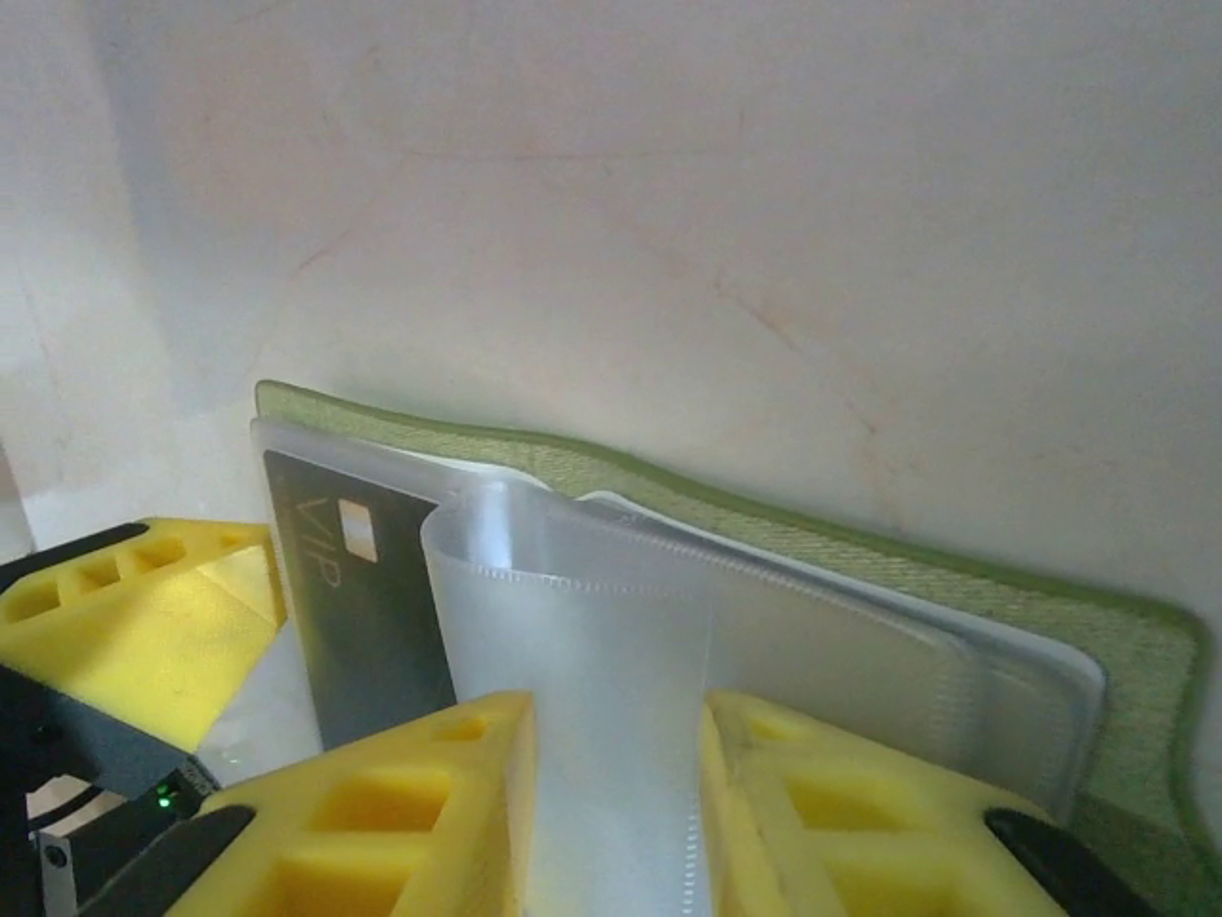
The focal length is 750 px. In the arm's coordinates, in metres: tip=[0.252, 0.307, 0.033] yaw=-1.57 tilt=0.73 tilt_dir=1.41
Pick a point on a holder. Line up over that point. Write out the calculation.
Holder: pixel (858, 553)
Spot straight below the gripper: (677, 681)
Offset right in the picture ≈ 0.020 m
Offset up in the picture ≈ 0.025 m
Picture right, in the arm's axes = (cos(yaw), sin(yaw)) = (cos(-1.57), sin(-1.57)) = (0.001, -1.000)
Picture up, in the arm's axes = (-sin(yaw), cos(yaw)) = (1.000, 0.001)
Move = offset right · picture right + offset up · picture up = 0.020 · (0.001, -1.000) + 0.025 · (1.000, 0.001) = (0.025, -0.020) m
Goal = tip + move = (0.252, 0.307) + (0.025, -0.020) = (0.277, 0.287) m
Distance to move = √(0.025² + (-0.020)²) = 0.032 m
Lined up already (within 0.02 m)? 0.032 ≥ 0.02, so no
